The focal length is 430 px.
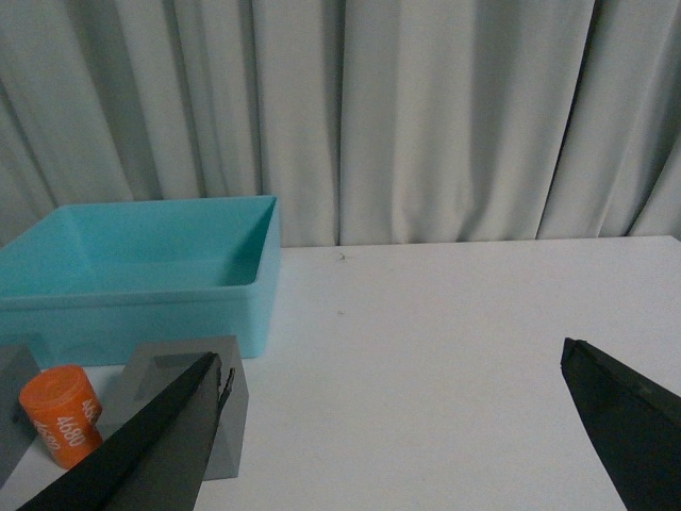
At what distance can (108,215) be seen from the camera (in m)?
0.62

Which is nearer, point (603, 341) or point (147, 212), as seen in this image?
point (603, 341)

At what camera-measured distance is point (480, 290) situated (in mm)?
580

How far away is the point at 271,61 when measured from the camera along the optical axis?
530 millimetres

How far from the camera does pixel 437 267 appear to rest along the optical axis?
0.63 m

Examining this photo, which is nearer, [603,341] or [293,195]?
[603,341]

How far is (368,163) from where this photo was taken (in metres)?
0.61

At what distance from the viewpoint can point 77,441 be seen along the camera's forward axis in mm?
348

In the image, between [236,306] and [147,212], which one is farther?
[147,212]

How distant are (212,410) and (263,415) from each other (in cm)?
34.0

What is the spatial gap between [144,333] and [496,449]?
36.3cm

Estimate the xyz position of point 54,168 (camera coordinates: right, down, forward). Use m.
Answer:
(-0.415, -0.133, 0.608)

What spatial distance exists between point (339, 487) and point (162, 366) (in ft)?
0.60

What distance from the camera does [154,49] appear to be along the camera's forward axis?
1.723 ft

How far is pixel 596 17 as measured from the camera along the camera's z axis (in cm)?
51.6

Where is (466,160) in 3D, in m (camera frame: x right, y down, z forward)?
(0.187, -0.150, 0.631)

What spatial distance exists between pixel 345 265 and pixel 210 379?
550 mm
